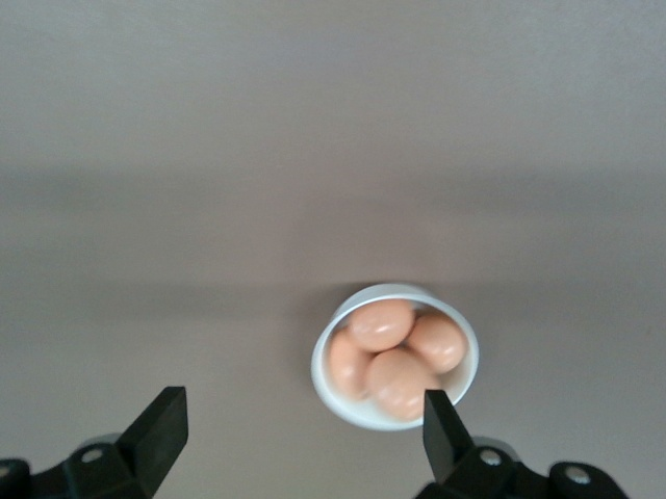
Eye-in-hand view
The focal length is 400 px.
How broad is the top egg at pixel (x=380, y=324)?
roughly 0.035 m
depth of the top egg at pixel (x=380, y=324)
roughly 0.281 m
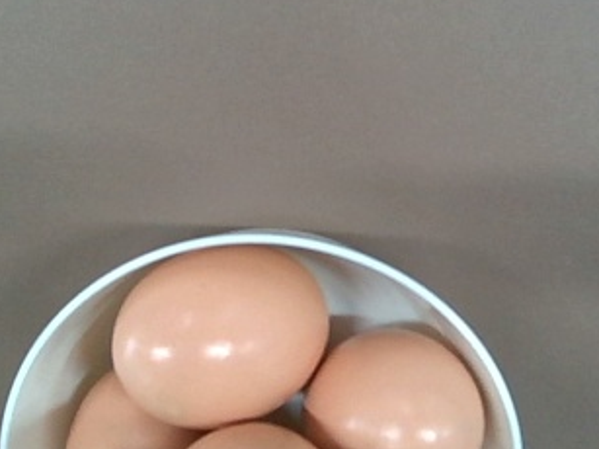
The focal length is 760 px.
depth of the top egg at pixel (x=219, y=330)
roughly 0.161 m
